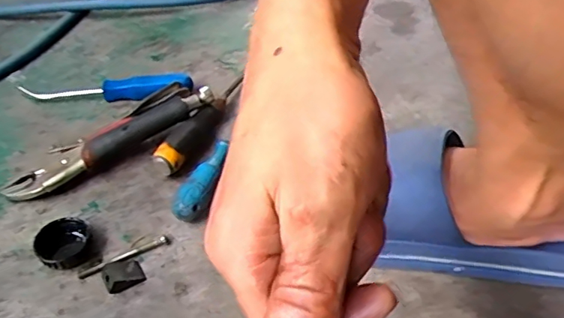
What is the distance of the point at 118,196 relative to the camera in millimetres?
494

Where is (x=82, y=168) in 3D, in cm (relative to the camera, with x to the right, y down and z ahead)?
(-18.9, 0.9, 49.6)

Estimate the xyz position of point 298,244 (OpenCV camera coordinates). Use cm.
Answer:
(0.5, 2.8, 17.3)

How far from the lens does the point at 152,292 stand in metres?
0.423

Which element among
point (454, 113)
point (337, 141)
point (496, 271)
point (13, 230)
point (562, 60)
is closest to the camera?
point (337, 141)

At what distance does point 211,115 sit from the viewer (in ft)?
1.796

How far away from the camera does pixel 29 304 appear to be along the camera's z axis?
0.415 m

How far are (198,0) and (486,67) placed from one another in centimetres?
57.7

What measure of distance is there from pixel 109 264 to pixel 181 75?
243mm

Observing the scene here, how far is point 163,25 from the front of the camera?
713mm

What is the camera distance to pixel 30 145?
542 mm

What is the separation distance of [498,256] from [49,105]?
0.487m

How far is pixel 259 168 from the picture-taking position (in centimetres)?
17.6

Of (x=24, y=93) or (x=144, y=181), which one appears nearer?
(x=144, y=181)

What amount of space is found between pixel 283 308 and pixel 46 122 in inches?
18.88

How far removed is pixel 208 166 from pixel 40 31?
37.7cm

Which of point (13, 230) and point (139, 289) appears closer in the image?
point (139, 289)

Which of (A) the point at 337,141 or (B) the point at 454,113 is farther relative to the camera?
(B) the point at 454,113

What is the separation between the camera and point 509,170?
1.148ft

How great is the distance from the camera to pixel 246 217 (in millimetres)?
178

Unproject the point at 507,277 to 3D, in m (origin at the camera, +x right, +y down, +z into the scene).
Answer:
(0.180, 0.095, 0.418)

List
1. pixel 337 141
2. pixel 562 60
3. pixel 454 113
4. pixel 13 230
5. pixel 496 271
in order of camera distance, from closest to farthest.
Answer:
pixel 337 141 < pixel 562 60 < pixel 496 271 < pixel 13 230 < pixel 454 113

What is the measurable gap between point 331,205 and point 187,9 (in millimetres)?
637
